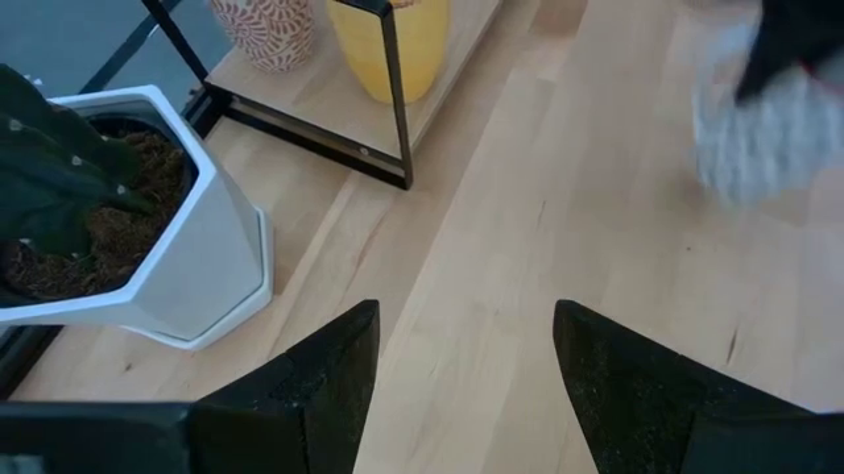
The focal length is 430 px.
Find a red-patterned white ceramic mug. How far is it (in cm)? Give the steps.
Pixel: (268, 25)
Edges: (228, 36), (313, 36)
Span in pixels = 313 − 228 = 85 px
Physical span ≈ 6.7 cm
Distance from the camera = focal length × physical span / span in pixels = 430 × 6.7 / 85 = 33.9 cm
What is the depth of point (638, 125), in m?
0.398
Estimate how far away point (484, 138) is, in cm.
39.6
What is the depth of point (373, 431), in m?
0.299
